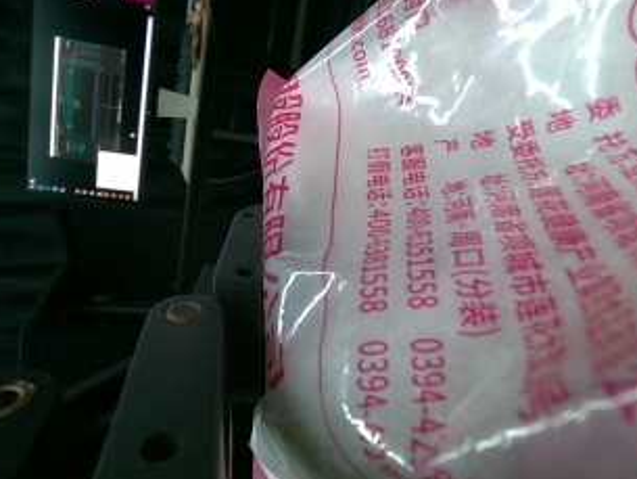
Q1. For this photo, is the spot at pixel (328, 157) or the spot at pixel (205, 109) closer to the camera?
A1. The spot at pixel (328, 157)

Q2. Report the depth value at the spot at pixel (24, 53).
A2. About 152.2cm

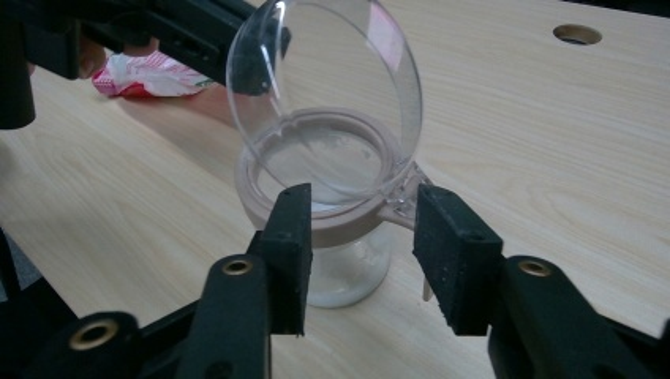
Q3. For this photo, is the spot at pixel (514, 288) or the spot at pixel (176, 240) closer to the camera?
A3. The spot at pixel (514, 288)

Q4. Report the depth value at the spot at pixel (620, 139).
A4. About 28.3cm

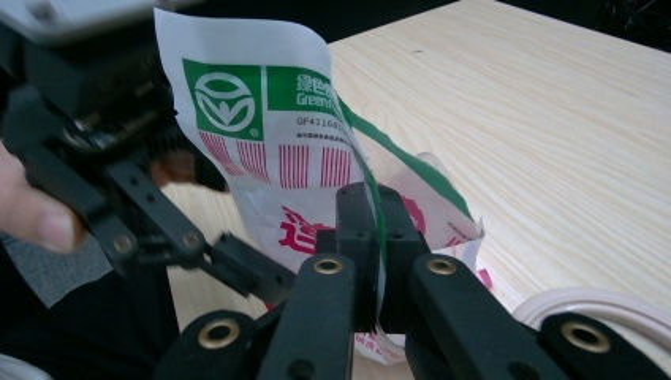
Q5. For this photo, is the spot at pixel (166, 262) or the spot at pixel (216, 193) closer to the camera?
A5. The spot at pixel (166, 262)

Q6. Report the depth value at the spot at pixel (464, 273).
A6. About 6.9cm

